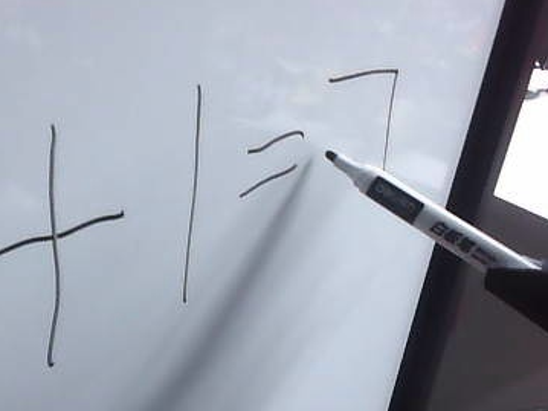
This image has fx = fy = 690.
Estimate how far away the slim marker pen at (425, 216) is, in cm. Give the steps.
True span ~ 11.0 cm
Edges: (327, 156), (508, 267)
Span in pixels = sqrt((508 - 327)**2 + (267 - 156)**2) = 212 px
Depth = focal length * true span / span in pixels = 690 * 11.0 / 212 = 35.8 cm
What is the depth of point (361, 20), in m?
0.34
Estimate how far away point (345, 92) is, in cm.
36.2
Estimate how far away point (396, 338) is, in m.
0.54
